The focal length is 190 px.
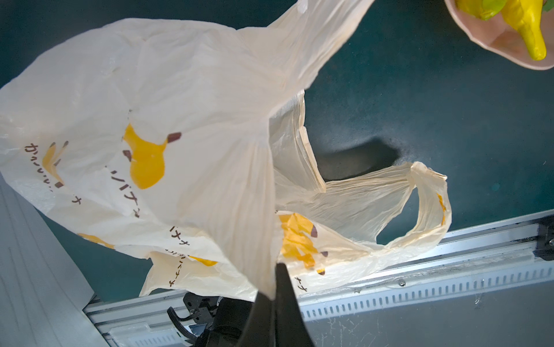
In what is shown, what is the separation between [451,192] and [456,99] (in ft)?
0.40

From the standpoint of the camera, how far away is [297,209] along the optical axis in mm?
271

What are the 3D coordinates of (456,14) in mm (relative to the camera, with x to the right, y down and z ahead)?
(157, -125, 167)

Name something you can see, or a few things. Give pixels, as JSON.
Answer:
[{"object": "cream plastic bag", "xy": [180, 90]}]

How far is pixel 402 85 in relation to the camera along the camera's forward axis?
0.24 metres

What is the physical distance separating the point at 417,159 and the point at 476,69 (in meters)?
0.11

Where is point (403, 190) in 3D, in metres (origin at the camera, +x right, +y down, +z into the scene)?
(0.172, 0.027, 0.259)

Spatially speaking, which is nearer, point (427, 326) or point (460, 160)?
point (460, 160)

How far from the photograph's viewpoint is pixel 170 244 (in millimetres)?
158

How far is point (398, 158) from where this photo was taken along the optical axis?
26.6cm

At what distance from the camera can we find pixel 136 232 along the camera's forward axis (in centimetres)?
15.8

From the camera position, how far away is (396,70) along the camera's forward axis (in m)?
0.23

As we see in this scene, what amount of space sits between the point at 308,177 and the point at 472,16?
0.21 meters

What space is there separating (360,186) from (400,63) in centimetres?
14.8

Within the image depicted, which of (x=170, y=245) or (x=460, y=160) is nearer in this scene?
(x=170, y=245)

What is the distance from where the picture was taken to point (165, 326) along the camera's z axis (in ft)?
1.29

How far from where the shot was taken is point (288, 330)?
6.0 centimetres

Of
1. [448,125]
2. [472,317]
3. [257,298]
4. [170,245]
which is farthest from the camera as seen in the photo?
[472,317]
